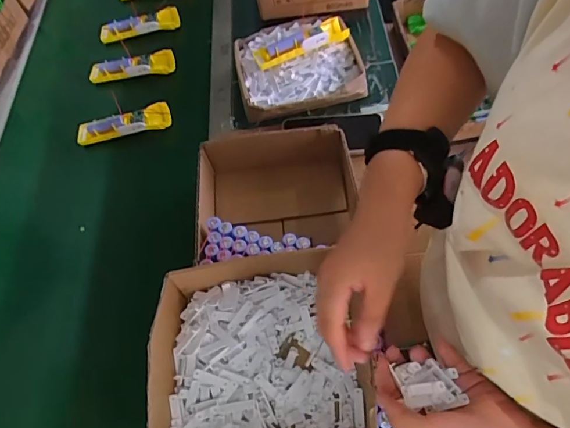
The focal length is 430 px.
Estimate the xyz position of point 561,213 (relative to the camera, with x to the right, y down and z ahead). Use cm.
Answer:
(14.6, 0.0, 22.0)

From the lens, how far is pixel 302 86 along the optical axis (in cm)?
72.1

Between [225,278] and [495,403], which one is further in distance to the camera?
[225,278]

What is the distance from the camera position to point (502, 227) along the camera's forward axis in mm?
275

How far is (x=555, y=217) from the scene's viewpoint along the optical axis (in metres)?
0.224

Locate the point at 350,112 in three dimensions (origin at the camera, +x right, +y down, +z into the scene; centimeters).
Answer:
(11.0, -16.6, 71.7)

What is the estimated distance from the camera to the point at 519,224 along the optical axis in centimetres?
25.4

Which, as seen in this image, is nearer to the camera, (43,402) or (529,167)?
(529,167)

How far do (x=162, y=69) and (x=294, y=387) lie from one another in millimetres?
649

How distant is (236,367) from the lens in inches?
17.73

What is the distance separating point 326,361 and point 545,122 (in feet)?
1.035

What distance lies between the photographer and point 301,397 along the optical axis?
0.434 m

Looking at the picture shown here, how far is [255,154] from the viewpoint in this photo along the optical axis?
0.657m

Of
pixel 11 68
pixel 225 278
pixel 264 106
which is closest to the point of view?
pixel 225 278

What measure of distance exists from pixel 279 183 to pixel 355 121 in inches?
6.71

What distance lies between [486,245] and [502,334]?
6.4 cm

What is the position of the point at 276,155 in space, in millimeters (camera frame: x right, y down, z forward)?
(-11, -87, 660)

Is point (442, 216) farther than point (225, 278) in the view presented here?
No

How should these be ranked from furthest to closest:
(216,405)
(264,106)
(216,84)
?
1. (216,84)
2. (264,106)
3. (216,405)

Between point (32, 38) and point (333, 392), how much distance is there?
100.4cm

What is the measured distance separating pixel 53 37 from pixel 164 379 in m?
0.903

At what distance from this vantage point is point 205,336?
1.514 feet

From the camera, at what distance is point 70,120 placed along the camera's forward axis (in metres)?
1.025
